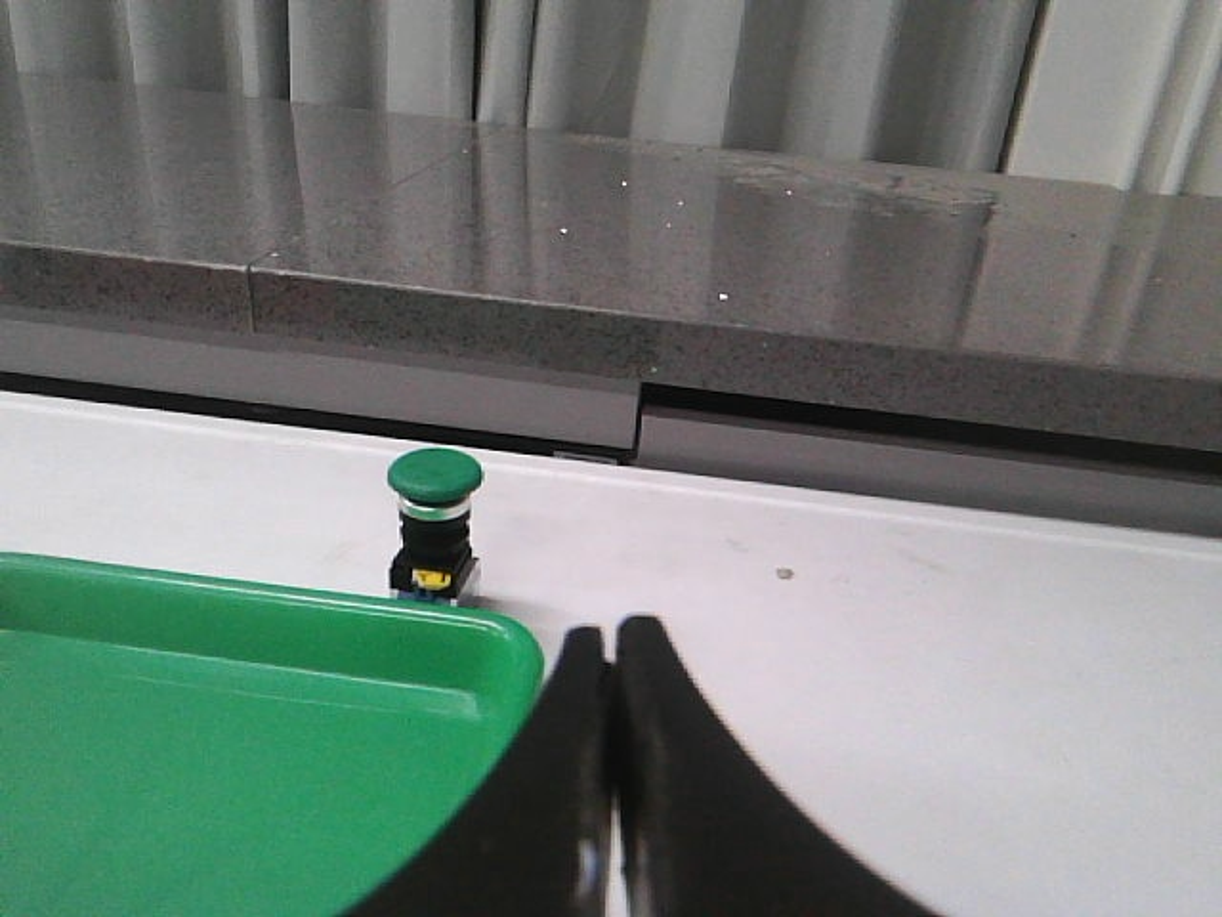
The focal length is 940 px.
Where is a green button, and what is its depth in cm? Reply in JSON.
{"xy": [426, 476], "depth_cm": 37.8}
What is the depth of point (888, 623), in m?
0.441
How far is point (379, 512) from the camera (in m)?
0.491
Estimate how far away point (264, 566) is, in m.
0.442
